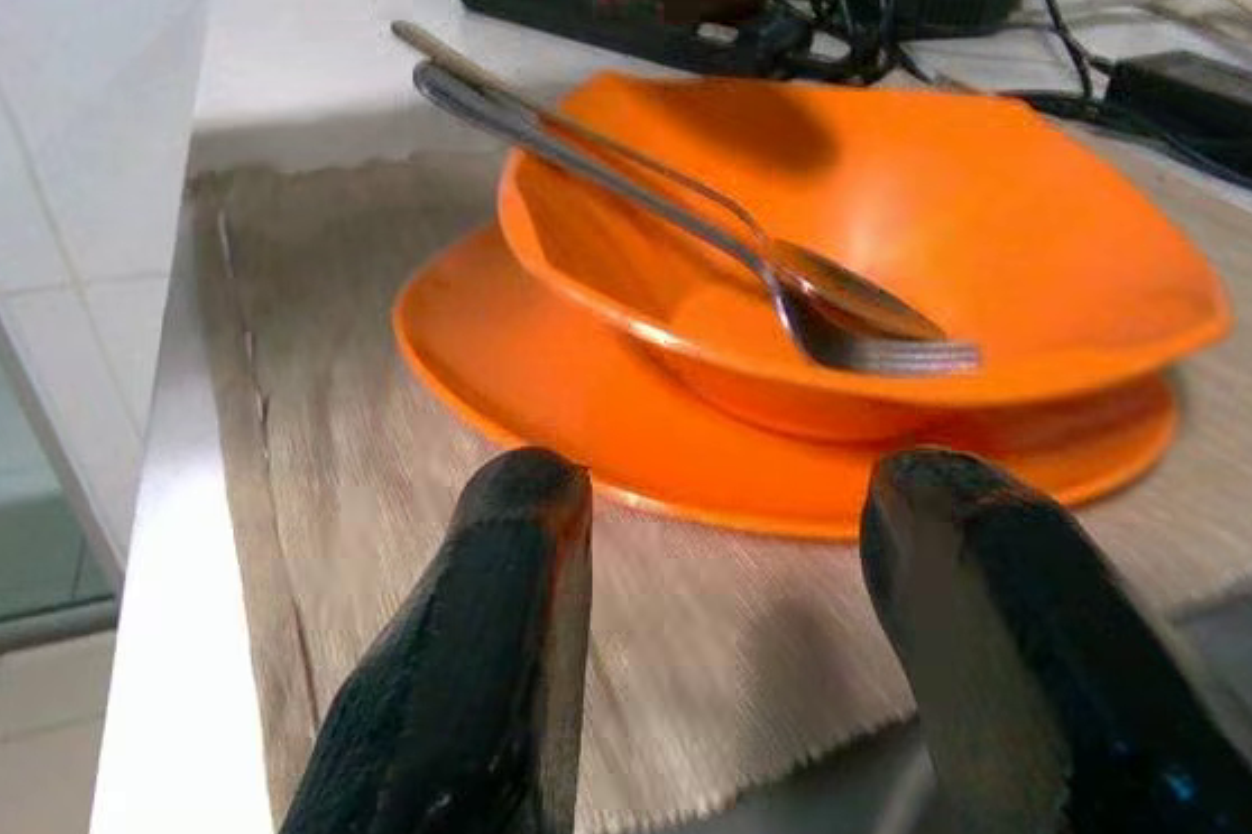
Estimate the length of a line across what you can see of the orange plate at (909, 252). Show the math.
Actual size ≈ 18.0 cm
Edges: (508, 236), (1208, 264)
Apparent size = √((1208 − 508)² + (264 − 236)²) = 701 px
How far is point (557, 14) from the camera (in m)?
0.60
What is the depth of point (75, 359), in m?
0.83
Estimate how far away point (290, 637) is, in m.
0.19
